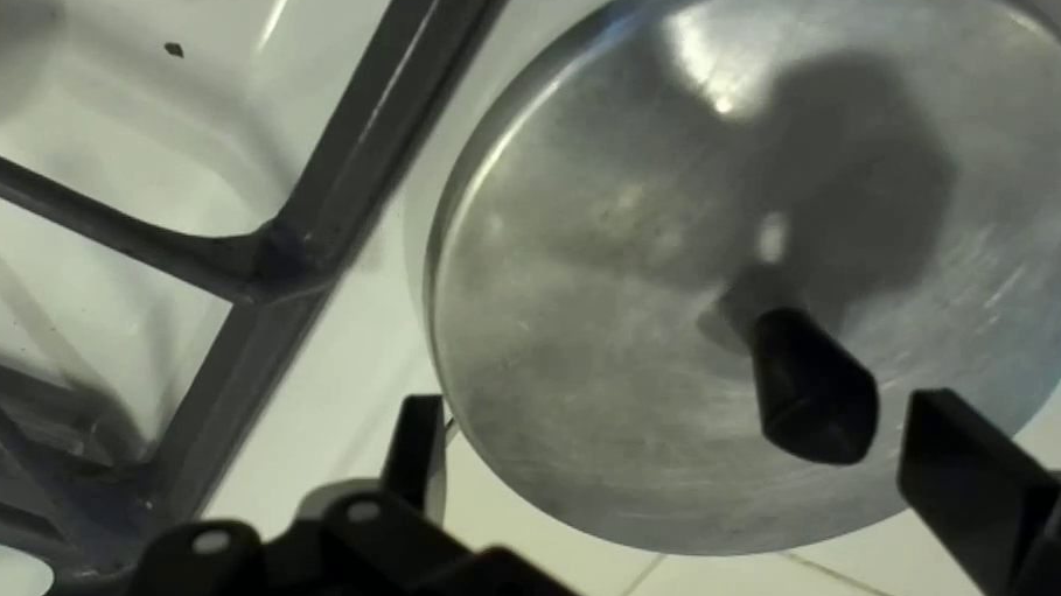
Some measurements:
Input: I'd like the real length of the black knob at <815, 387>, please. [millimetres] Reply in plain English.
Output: Estimated 33mm.
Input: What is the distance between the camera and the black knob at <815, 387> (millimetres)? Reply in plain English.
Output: Its depth is about 163mm.
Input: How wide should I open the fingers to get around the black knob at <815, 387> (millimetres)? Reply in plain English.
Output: Roughly 22mm.
